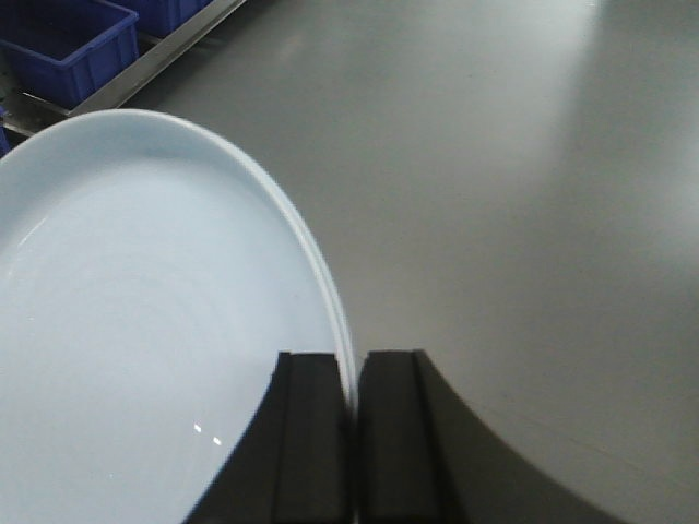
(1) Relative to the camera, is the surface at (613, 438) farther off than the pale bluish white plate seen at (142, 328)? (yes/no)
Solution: Yes.
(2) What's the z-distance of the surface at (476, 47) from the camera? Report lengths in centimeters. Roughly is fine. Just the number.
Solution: 210
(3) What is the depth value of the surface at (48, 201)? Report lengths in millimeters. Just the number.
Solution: 181
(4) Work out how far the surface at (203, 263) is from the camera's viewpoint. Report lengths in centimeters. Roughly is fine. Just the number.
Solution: 16
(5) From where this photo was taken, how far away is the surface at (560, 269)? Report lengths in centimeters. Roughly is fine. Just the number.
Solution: 135
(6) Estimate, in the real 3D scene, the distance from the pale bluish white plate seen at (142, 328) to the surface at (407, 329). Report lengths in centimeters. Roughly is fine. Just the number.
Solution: 114
